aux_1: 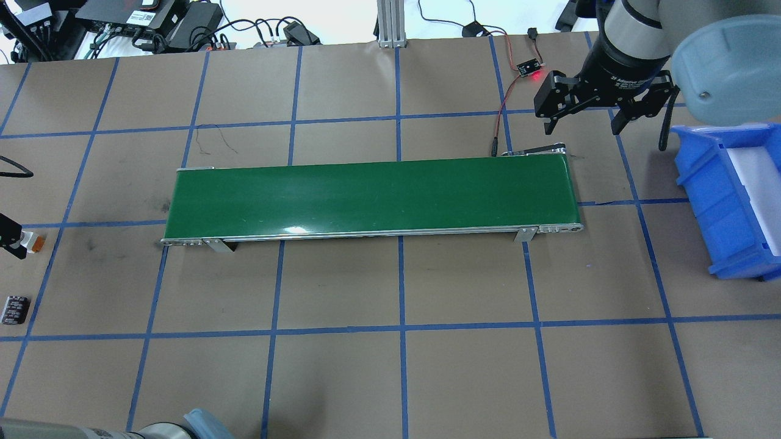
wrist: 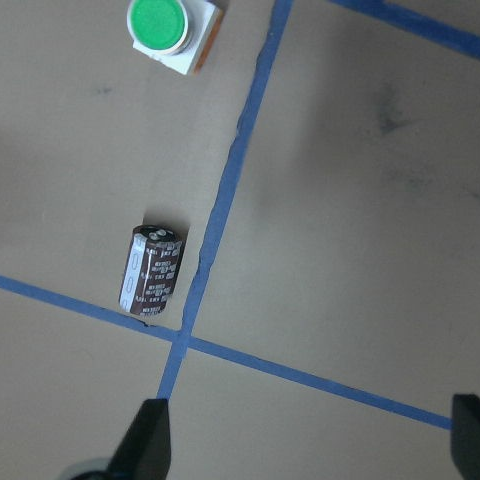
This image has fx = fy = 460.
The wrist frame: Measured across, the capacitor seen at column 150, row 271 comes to 3.2 centimeters.
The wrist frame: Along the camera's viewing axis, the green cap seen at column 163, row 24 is 20.0 centimeters out.
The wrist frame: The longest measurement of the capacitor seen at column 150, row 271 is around 5.6 centimeters.
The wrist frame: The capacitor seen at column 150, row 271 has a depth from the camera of 27.5 centimeters.
